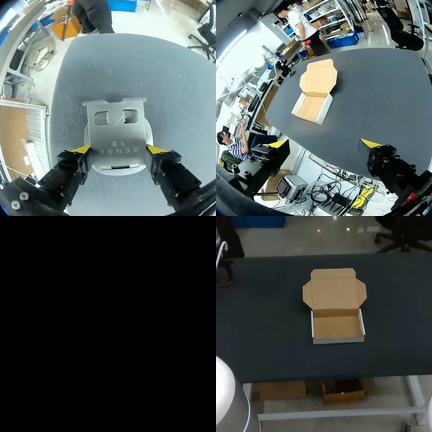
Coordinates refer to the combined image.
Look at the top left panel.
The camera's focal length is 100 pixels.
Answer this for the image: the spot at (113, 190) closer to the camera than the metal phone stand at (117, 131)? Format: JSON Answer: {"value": false}
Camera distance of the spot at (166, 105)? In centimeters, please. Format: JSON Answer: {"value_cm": 12.6}
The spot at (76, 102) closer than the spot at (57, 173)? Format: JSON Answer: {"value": false}
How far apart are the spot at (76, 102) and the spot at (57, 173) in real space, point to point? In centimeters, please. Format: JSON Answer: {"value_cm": 10.2}
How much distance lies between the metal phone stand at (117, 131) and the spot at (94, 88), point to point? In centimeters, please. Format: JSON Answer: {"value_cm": 7.1}
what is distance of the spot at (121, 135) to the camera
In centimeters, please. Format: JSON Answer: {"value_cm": 9.9}
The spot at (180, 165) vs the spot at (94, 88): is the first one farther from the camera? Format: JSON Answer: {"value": false}
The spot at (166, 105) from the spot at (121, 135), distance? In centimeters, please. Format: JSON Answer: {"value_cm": 8.4}
